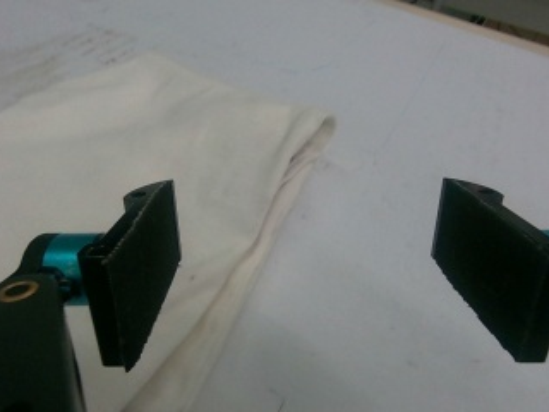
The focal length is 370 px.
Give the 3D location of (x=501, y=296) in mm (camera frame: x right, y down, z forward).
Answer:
(48, 19, 79)

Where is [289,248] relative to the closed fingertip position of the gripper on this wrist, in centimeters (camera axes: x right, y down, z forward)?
(0.0, 1.3, 6.3)

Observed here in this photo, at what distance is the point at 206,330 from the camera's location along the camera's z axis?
14.4 centimetres

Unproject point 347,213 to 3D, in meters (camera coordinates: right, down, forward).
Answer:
(0.038, 0.004, 0.194)

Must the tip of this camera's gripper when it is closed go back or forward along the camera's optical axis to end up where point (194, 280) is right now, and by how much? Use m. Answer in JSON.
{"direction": "forward", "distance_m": 0.045}

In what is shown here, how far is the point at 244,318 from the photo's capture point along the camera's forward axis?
150 mm

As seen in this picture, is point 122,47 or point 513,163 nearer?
point 513,163

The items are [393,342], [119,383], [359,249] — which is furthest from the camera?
[359,249]

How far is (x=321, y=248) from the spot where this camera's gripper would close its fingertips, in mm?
69

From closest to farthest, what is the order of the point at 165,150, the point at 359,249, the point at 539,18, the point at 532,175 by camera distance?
the point at 359,249 < the point at 165,150 < the point at 532,175 < the point at 539,18

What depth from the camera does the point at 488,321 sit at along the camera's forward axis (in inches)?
3.28

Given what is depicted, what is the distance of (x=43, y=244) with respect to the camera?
80 mm

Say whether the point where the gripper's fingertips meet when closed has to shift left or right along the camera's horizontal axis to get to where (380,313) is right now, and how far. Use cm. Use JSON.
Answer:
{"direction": "right", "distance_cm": 3.7}

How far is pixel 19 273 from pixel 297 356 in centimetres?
10.0

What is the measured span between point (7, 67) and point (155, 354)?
0.23 metres

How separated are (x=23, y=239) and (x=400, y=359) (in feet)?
0.55

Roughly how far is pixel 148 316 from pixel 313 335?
82mm

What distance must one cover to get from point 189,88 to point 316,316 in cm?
17.9

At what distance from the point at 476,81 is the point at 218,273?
0.901 ft

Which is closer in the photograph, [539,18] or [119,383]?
[119,383]

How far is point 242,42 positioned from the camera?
1.025ft

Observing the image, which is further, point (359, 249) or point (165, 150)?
point (165, 150)

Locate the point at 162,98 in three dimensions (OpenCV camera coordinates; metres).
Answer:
(-0.074, -0.070, 0.243)

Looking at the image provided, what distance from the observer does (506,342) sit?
0.08m

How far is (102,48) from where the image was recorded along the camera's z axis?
0.28 m

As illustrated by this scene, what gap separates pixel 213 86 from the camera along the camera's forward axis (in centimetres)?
26.2

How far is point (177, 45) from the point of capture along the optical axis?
0.30 metres
